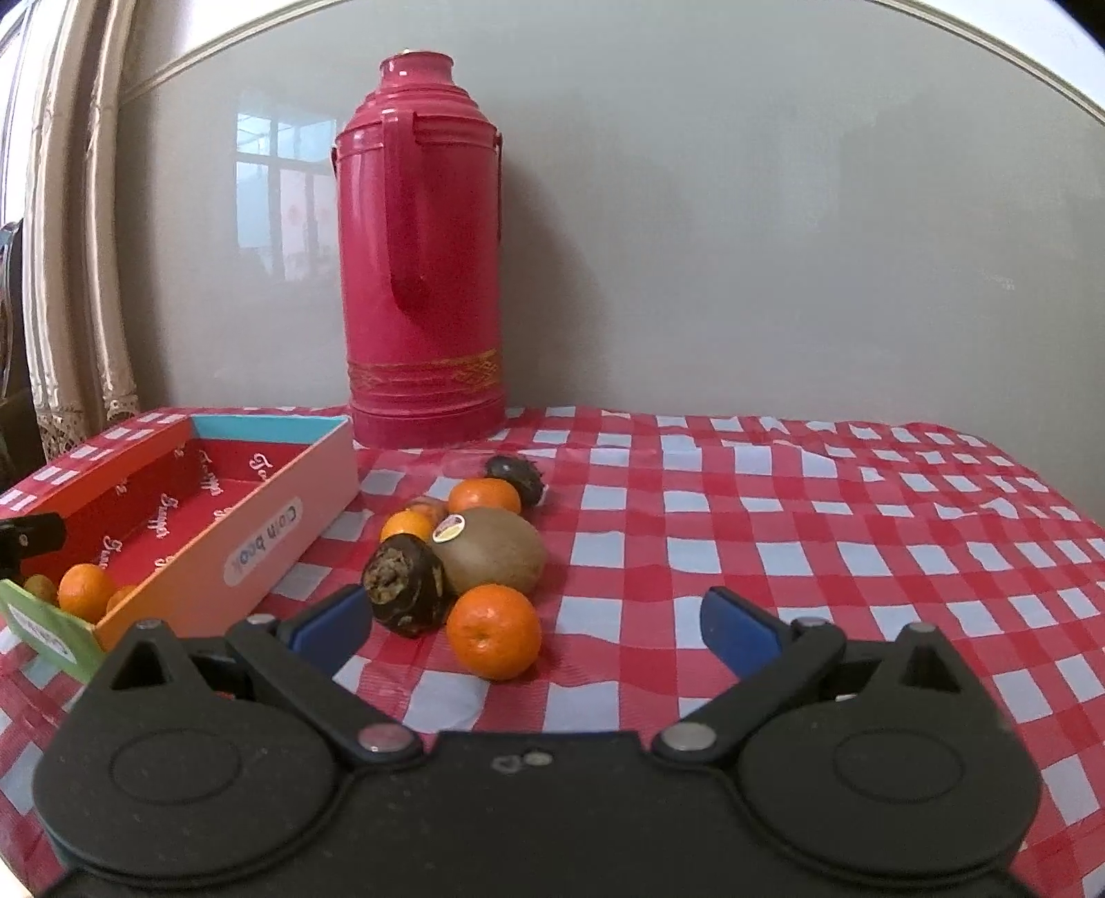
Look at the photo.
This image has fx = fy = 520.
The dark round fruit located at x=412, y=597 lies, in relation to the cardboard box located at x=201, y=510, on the right side of it in the image.
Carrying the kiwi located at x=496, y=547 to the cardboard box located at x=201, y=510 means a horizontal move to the left in the frame.
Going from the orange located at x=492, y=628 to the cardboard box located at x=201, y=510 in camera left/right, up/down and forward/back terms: 239 mm left, 30 mm up and 139 mm forward.
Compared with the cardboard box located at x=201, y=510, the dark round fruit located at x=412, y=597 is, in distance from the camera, closer.
